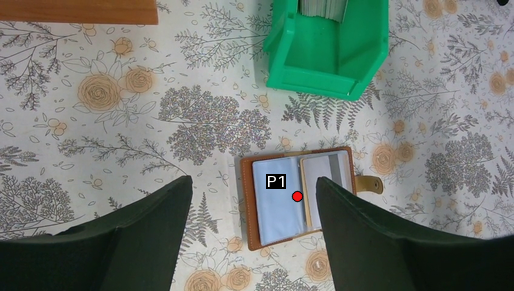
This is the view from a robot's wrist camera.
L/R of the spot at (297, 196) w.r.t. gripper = right
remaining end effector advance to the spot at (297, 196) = 7.5 cm
